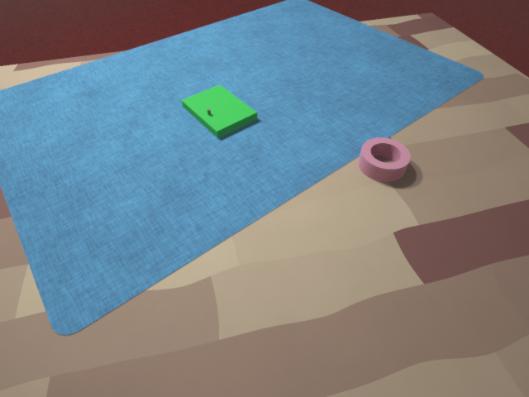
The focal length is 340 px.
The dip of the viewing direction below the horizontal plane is 49 deg.
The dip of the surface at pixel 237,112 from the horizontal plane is 0 deg.
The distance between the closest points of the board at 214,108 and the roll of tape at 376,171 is 5 inches.
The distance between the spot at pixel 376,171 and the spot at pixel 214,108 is 9 inches.
